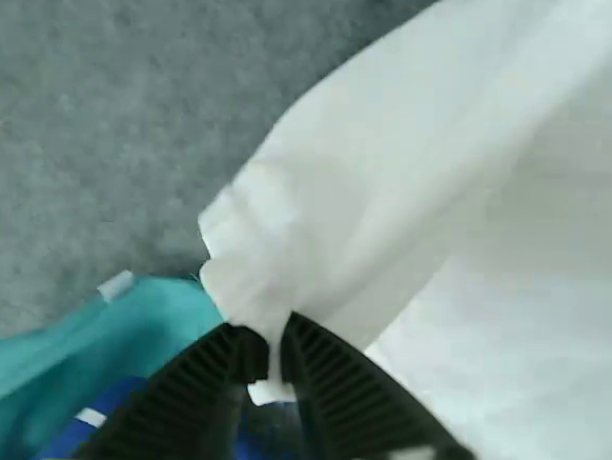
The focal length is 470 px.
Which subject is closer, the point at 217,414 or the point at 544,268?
the point at 217,414

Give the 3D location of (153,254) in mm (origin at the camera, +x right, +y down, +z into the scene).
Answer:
(-75, 12, 230)

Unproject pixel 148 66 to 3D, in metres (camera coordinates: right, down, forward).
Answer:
(-0.075, -0.078, 0.228)

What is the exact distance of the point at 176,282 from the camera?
20.6 cm

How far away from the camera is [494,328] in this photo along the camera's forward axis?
0.17 m

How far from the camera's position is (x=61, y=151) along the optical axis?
9.73 inches

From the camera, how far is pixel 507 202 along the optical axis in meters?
0.17

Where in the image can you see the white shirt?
(425,197)

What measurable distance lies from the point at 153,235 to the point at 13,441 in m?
0.10

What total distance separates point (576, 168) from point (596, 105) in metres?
0.02

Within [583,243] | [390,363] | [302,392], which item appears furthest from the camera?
[390,363]

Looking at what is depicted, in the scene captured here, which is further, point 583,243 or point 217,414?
point 583,243

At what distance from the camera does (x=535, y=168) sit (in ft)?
0.54

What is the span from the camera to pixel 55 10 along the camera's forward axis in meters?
0.25

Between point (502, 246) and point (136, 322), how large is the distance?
157 mm

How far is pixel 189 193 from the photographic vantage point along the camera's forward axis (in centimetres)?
22.2

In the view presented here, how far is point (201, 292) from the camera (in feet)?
0.67

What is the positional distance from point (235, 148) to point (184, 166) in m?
0.03
